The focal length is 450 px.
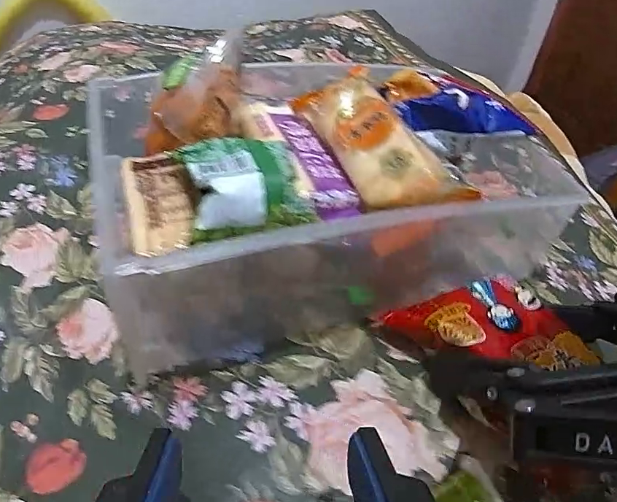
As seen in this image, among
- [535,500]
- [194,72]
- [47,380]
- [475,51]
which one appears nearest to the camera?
[535,500]

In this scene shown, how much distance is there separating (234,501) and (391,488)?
0.296ft

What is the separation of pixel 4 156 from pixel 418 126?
0.270 metres

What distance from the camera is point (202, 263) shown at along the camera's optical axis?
0.143 metres

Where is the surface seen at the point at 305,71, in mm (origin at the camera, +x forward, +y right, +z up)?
(277, 0, 118)

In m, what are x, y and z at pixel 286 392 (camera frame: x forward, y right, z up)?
(0.183, -0.009, -0.060)

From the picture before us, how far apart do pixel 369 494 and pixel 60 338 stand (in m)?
0.173

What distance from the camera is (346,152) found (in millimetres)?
213

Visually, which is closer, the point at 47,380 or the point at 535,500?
the point at 535,500

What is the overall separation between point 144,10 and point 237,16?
0.309 m

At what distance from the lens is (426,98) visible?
243mm

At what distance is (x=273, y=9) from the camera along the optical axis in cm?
138.9

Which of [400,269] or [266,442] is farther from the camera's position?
[400,269]

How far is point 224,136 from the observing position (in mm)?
214

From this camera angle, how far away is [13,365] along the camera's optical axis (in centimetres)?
17.8

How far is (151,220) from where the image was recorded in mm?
172

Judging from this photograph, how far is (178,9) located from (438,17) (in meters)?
1.073

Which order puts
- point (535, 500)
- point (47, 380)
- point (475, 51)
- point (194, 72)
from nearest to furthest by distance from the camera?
point (535, 500) < point (47, 380) < point (194, 72) < point (475, 51)

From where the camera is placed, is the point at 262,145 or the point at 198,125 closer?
the point at 262,145

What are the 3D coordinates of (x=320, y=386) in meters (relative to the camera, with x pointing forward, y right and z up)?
(0.187, 0.006, -0.058)

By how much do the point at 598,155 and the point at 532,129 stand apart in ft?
5.416

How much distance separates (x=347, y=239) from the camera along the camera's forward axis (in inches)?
6.54

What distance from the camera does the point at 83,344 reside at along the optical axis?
0.192 meters
